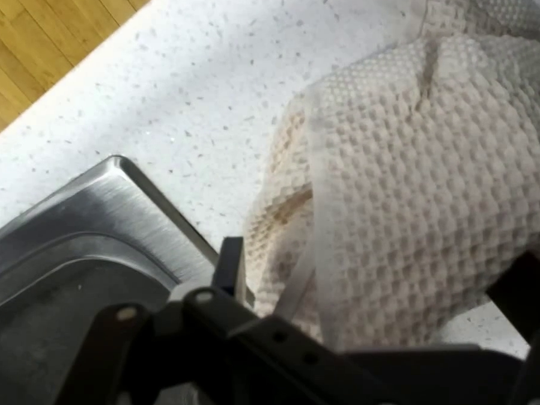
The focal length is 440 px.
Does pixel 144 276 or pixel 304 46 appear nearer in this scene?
pixel 304 46

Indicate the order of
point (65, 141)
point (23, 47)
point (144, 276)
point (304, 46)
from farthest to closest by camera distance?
point (23, 47) > point (144, 276) > point (65, 141) > point (304, 46)

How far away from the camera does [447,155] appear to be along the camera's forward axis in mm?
135

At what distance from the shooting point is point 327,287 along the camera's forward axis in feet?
0.447

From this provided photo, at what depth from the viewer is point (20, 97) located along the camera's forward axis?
3.985 ft

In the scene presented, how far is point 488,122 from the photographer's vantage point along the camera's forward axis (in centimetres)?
13.4

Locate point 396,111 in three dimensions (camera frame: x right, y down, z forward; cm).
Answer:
(4.3, -3.1, 14.6)

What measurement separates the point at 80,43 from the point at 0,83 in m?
0.283

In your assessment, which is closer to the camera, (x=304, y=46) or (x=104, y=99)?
(x=304, y=46)

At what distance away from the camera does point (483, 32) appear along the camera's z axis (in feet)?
0.503

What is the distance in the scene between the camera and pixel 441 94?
14.4cm

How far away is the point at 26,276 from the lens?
0.286 metres

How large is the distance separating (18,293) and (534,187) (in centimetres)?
30.6

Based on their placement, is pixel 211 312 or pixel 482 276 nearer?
pixel 211 312

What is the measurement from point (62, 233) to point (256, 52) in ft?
0.522

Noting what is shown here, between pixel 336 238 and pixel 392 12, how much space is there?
3.96 inches

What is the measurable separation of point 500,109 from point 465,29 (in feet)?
0.123

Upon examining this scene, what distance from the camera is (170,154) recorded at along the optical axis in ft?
0.743

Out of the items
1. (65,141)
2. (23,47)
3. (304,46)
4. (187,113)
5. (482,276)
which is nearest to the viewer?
(482,276)

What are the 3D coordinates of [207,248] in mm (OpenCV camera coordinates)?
(-36, 26, 251)

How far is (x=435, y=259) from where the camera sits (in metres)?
0.130

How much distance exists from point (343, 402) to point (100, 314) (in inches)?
2.54

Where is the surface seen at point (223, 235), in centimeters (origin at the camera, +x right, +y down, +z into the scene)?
(-2.6, 1.8, 24.5)
